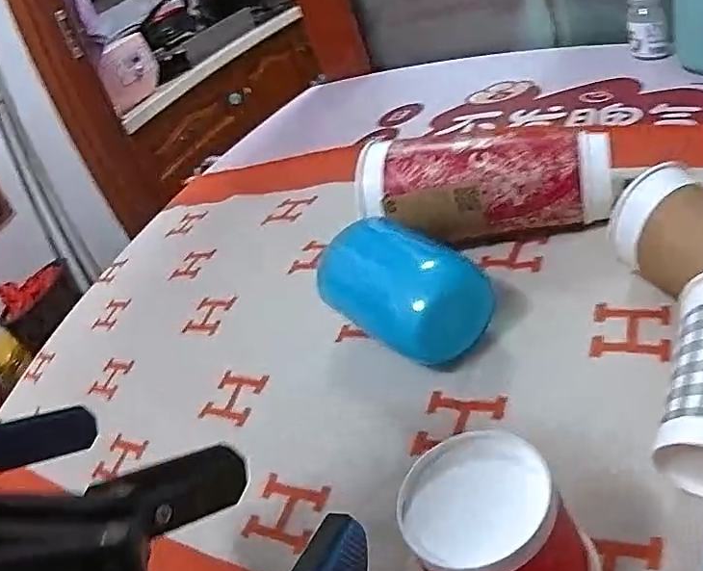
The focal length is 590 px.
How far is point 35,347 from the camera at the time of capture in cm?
141.1

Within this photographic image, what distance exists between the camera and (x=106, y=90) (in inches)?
54.96

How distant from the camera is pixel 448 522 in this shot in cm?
18.3

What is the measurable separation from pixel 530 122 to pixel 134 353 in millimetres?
446

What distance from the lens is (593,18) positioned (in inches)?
29.76

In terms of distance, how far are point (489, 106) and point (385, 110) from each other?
16.0 centimetres

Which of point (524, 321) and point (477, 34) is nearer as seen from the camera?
point (524, 321)

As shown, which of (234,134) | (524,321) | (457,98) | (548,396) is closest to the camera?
(548,396)

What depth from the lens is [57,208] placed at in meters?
1.612

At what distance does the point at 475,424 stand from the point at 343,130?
1.755 feet

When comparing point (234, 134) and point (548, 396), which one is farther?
point (234, 134)

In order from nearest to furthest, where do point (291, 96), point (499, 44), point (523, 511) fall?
point (523, 511)
point (499, 44)
point (291, 96)

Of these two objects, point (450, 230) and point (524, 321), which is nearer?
point (524, 321)

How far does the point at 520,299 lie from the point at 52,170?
5.253 ft

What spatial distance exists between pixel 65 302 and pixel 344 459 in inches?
55.85

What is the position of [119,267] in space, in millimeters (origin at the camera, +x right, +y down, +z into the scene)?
(-298, -32, 714)

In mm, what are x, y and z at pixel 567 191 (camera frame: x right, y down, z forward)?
(139, -65, 370)

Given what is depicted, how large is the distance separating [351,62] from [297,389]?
2.384 ft

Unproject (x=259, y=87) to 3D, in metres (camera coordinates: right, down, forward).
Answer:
(-0.347, -0.674, 1.948)

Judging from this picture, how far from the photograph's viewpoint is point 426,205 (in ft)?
1.320

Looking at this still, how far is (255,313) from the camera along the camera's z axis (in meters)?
0.484

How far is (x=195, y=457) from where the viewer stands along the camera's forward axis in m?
0.157

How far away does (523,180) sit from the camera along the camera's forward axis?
0.377m
